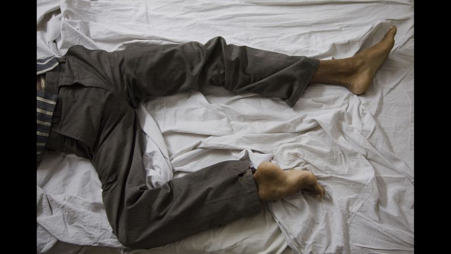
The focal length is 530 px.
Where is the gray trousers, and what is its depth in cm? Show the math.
Location: (118, 130)
Opposite edges: (48, 148), (307, 84)
Span in pixels = √((307 - 48)² + (148 - 84)²) = 267 px
Actual span ≈ 97.0 cm
Distance from the camera = focal length × actual span / span in pixels = 530 × 97.0 / 267 = 192.5 cm
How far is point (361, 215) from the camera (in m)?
1.866
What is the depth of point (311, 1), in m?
2.259
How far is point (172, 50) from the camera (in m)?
1.998
